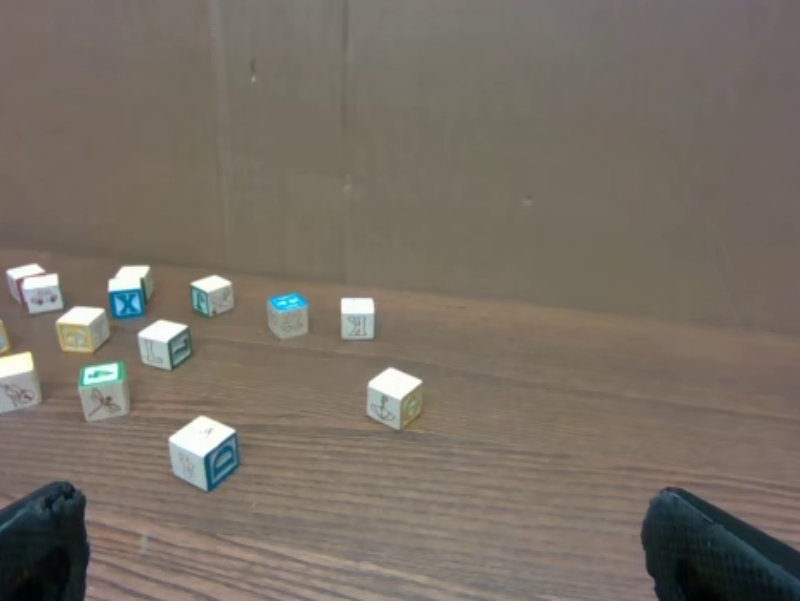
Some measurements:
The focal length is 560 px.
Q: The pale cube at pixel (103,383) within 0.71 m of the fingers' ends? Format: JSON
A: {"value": true}
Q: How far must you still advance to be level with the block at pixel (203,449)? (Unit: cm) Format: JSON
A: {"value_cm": 20.2}
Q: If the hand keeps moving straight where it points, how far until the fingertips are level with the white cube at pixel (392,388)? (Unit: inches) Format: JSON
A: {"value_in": 10.8}
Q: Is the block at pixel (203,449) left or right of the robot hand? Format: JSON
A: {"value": "left"}
